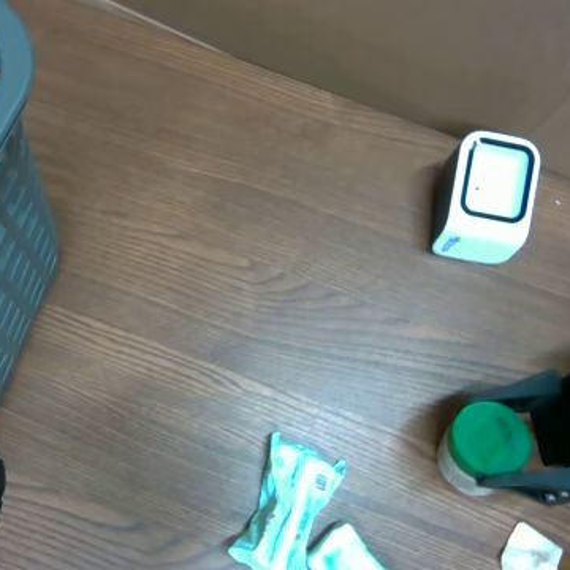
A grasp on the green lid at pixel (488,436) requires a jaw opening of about 2.8 inches.
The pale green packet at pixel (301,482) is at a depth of 18.7 inches.
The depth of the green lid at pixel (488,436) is 17.6 inches.
